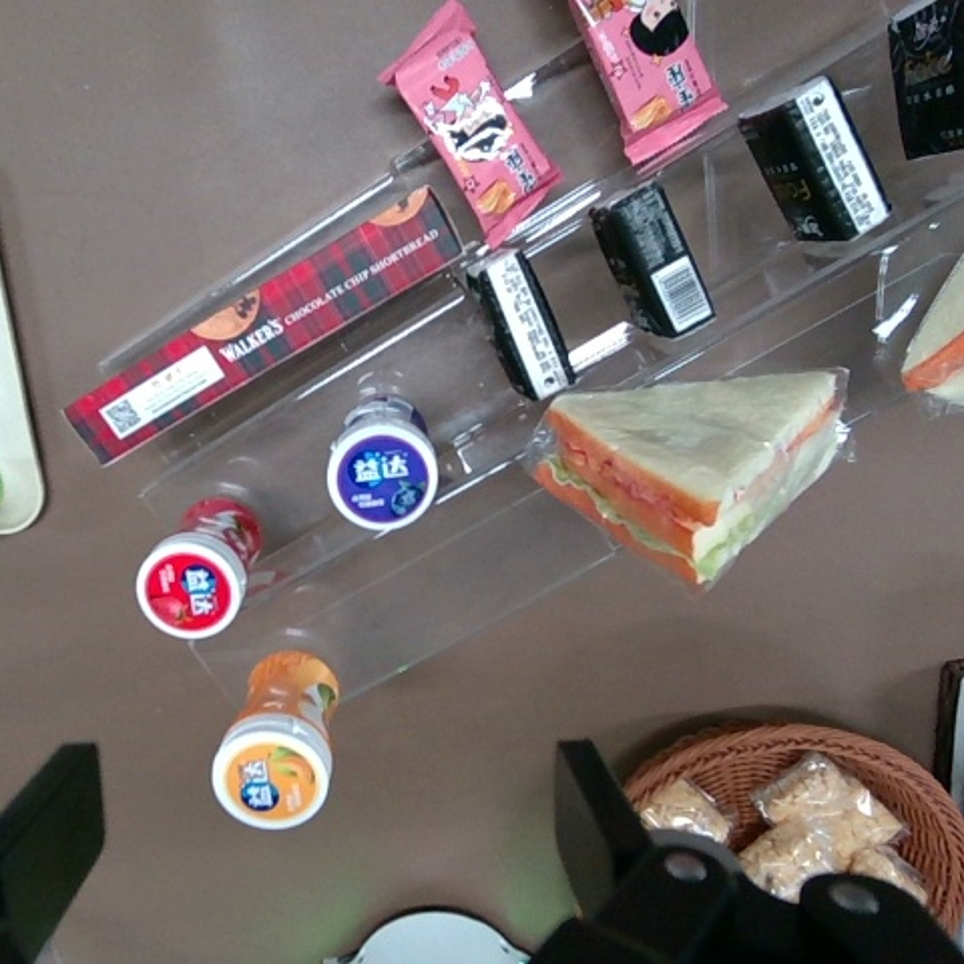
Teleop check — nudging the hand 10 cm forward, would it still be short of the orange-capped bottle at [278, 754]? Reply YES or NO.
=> YES
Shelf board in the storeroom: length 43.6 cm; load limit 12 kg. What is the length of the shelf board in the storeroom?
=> The shelf board in the storeroom is 43.6 cm long.
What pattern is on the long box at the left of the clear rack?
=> Red and dark plaid (tartan)
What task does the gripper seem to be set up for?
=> Picking up or arranging snack items
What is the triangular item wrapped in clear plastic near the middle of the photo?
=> A sandwich
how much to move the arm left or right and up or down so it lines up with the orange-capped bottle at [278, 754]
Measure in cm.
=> 4.0 cm left and 9.7 cm down to line up with the orange-capped bottle at [278, 754].
